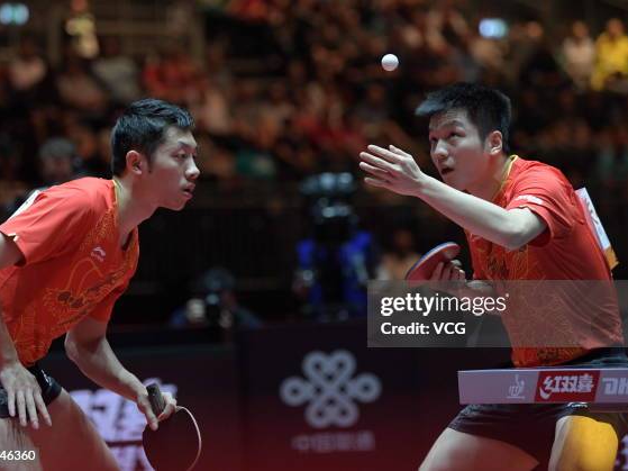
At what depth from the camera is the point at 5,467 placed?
7242 millimetres

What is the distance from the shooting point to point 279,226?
1881 centimetres

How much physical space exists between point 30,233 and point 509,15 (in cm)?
1651

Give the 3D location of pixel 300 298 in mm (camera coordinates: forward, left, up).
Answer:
(16359, 100, -468)

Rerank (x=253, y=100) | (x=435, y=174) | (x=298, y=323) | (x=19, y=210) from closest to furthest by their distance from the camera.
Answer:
(x=19, y=210) → (x=298, y=323) → (x=435, y=174) → (x=253, y=100)

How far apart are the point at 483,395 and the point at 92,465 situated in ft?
5.47

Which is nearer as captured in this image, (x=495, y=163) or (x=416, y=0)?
(x=495, y=163)

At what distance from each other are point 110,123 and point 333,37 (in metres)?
4.76

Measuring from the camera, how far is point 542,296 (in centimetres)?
810

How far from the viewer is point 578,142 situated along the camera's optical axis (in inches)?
825

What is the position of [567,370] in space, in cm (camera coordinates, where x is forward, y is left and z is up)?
(748, -86, -46)

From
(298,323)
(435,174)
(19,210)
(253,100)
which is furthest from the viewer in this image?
(253,100)

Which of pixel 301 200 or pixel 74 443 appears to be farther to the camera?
pixel 301 200

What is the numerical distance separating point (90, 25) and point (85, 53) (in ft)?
4.76

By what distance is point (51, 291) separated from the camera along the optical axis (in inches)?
308

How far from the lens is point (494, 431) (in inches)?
323

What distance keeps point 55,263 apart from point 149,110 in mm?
773

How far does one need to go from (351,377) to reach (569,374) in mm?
6655

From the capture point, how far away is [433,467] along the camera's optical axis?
27.3ft

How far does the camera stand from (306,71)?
74.0 feet

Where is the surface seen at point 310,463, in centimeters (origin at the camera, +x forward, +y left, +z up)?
(1395, 2, -145)

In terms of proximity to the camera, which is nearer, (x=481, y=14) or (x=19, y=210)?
(x=19, y=210)

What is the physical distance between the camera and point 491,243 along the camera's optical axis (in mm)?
8409
